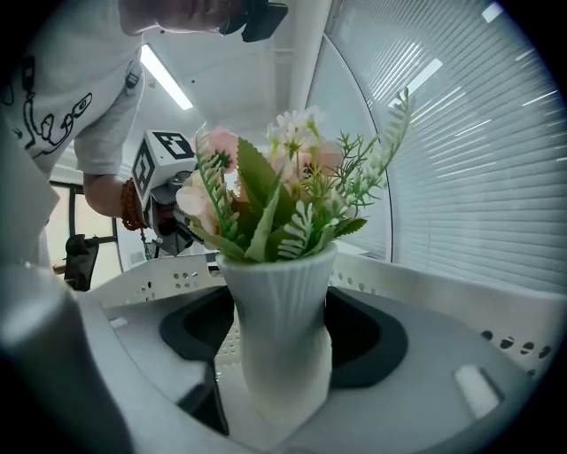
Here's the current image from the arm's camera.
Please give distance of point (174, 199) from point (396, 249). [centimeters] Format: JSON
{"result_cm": 67.7}

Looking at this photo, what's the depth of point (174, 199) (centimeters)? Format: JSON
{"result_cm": 12.4}

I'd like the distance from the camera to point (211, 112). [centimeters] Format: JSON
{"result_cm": 216.8}

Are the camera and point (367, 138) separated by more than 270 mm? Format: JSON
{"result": true}

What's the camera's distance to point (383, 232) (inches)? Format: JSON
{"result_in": 20.2}

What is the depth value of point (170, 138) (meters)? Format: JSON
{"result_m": 0.134}

